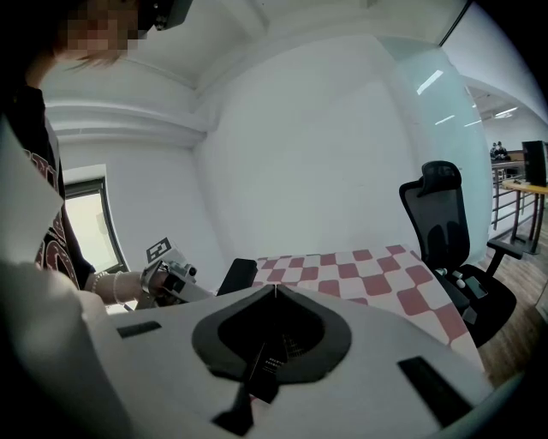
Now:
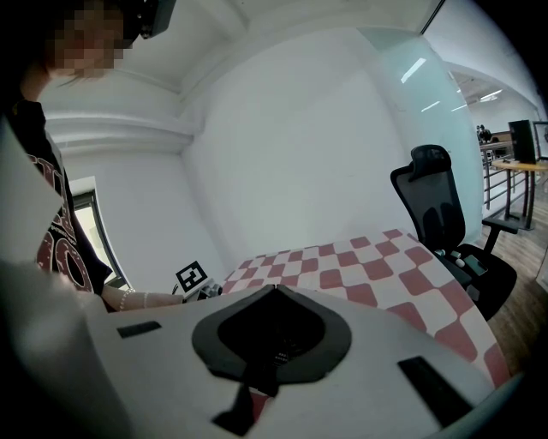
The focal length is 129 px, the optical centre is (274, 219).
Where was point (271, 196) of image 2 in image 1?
[277, 199]
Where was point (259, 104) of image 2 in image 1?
[274, 106]
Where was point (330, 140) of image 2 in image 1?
[342, 148]
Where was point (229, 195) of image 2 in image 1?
[236, 195]
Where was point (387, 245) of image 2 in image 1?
[389, 261]
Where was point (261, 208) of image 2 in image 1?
[267, 210]
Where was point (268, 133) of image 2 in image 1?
[280, 136]
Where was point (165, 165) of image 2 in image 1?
[176, 159]
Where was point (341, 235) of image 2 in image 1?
[344, 246]
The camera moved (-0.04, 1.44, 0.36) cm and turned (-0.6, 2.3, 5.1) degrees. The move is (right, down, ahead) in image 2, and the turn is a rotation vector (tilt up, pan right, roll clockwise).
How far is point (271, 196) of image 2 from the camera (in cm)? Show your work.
Same point in image 1: (277, 199)
Lens distortion: small
Without the rotation = (277, 199) rotated by (0.6, -2.3, -5.1) degrees = (270, 198)
Shift in y = 198 - 196 = 2 px, too small to triangulate
Estimated depth ≈ 114.2 cm
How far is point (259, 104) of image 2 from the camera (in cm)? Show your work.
Same point in image 1: (274, 106)
Lens distortion: too large to triangulate
Estimated depth ≈ 91.5 cm
